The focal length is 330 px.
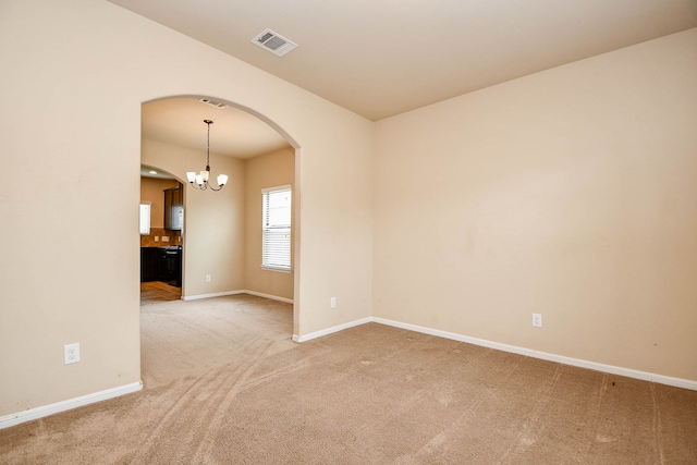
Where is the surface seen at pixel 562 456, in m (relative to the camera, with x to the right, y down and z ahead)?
(1.16, 1.21, 1.76)

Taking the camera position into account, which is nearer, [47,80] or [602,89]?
[47,80]

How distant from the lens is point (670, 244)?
2.68 meters

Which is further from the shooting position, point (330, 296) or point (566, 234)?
point (330, 296)

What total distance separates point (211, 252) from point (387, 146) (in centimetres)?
406

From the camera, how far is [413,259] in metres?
4.26

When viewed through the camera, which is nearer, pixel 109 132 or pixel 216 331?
pixel 109 132

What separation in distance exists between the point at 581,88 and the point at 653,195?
3.80 ft

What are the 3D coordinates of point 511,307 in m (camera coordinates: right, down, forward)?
(1.72, 0.80, 3.45)

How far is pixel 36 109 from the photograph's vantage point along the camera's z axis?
6.86 feet

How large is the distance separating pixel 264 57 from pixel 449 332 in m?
3.58

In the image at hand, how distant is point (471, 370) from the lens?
293 centimetres

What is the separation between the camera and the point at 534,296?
10.8 ft

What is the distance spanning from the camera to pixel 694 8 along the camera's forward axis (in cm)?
237

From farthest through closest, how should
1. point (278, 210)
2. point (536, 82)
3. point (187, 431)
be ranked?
point (278, 210) → point (536, 82) → point (187, 431)

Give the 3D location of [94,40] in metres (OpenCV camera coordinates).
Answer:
(-1.80, -1.36, 2.30)

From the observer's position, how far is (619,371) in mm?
2838

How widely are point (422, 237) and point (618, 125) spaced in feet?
7.17

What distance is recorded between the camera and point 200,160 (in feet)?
20.7

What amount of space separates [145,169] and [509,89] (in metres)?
7.38

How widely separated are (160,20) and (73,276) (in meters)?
2.04

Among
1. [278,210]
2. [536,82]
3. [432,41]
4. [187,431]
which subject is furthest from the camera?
[278,210]

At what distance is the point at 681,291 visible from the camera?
2.63m
